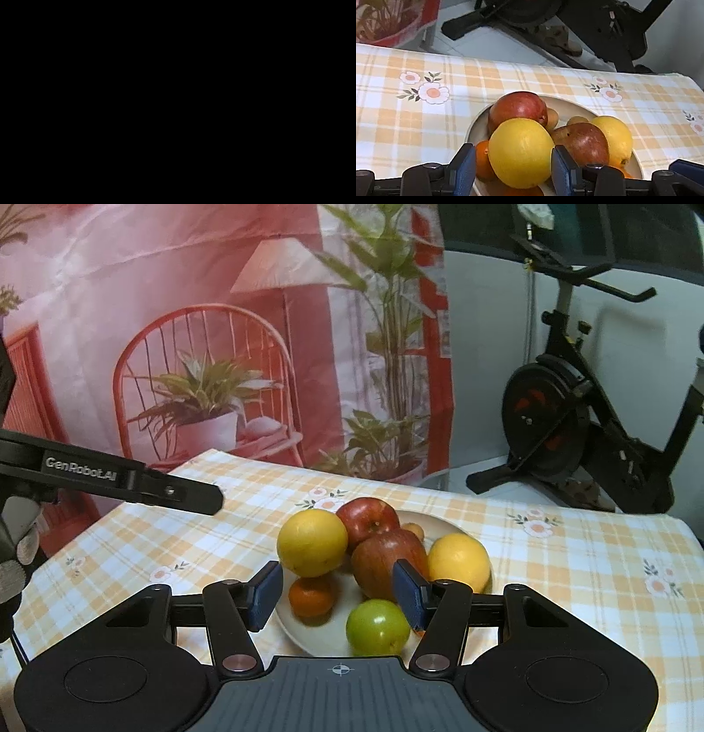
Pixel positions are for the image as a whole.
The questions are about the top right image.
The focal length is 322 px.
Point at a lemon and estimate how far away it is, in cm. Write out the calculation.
Location: (521, 153)
Edges: (515, 188), (525, 118)
Size in pixels = sqrt((525 - 515)^2 + (188 - 118)^2) = 71 px
True size: about 5.9 cm
Depth = focal length * true size / size in pixels = 322 * 5.9 / 71 = 26.8 cm
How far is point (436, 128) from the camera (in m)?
0.341
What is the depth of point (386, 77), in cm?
38.0
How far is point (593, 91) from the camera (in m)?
0.482
